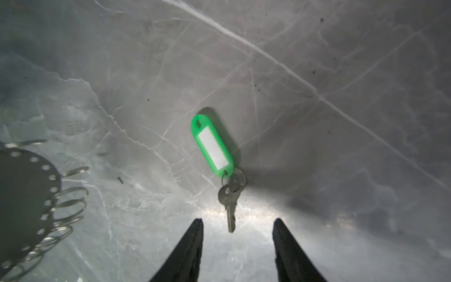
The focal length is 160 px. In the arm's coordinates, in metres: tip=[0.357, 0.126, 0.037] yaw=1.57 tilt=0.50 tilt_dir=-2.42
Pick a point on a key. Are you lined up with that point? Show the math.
Key: at (229, 193)
Where the gripper would land: (245, 206)
Offset right in the picture ~ -0.011 m
Offset up in the picture ~ 0.010 m
Picture right, in the arm's axes = (cos(yaw), sin(yaw)) = (cos(1.57), sin(1.57)) = (0.001, 1.000)
Picture up, in the arm's axes = (-sin(yaw), cos(yaw)) = (-1.000, 0.001)
Move = offset right * picture right + offset up * picture up = -0.011 * (0.001, 1.000) + 0.010 * (-1.000, 0.001) = (-0.010, -0.011) m
Goal = tip + move = (0.357, 0.126) + (-0.010, -0.011) = (0.347, 0.115) m
Distance to move = sqrt((-0.010)**2 + (-0.011)**2) = 0.015 m
Lined up (within 0.02 m)? 0.015 < 0.02, so yes
